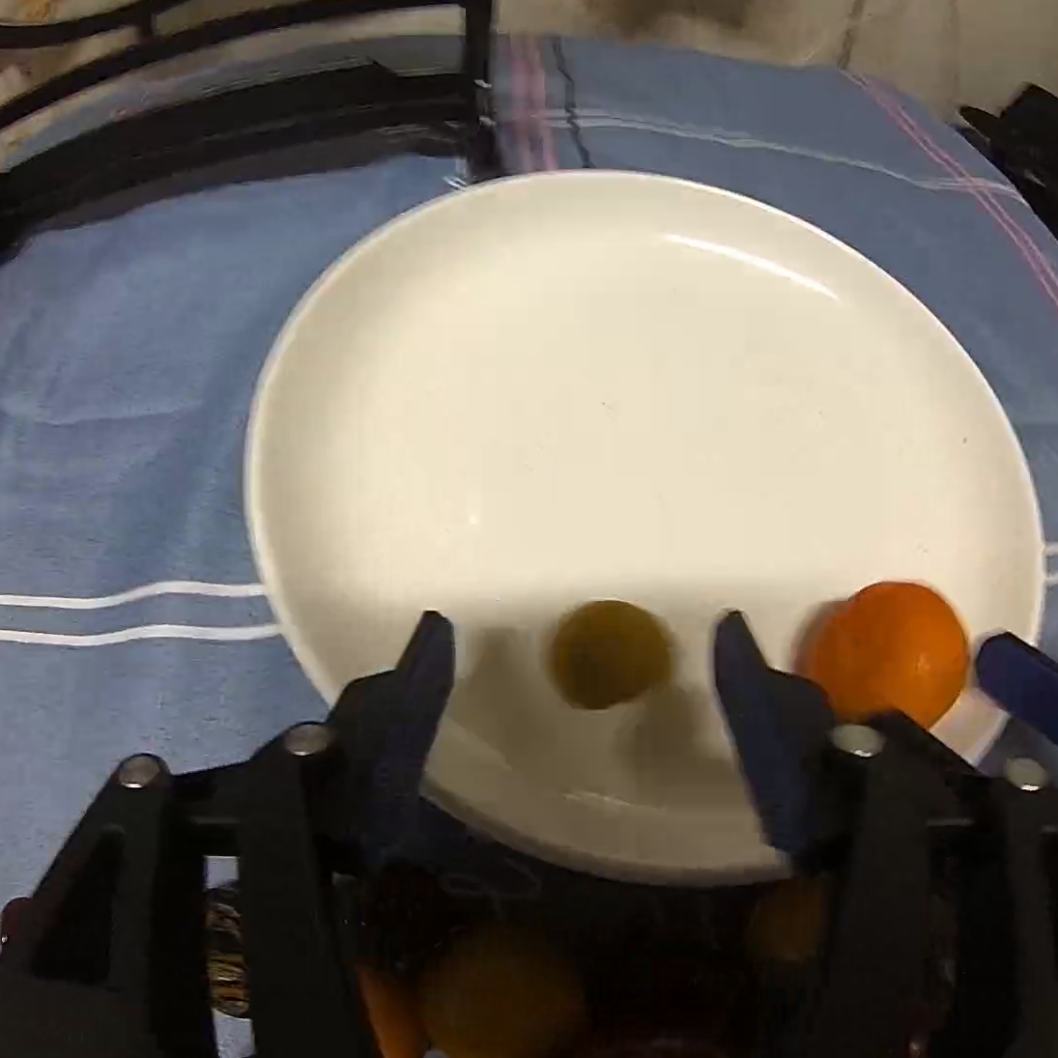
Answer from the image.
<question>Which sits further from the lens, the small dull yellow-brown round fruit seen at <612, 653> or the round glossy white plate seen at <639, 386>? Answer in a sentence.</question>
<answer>Of the round glossy white plate seen at <639, 386> and the small dull yellow-brown round fruit seen at <612, 653>, the one with the larger depth is the round glossy white plate.</answer>
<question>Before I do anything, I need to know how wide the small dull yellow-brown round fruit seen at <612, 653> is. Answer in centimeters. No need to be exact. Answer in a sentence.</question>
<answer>For the small dull yellow-brown round fruit seen at <612, 653>, the width is 3 centimeters.</answer>
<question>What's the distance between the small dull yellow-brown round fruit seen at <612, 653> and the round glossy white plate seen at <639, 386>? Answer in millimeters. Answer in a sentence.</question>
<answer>The distance from the small dull yellow-brown round fruit seen at <612, 653> to the round glossy white plate seen at <639, 386> is 96 millimeters.</answer>
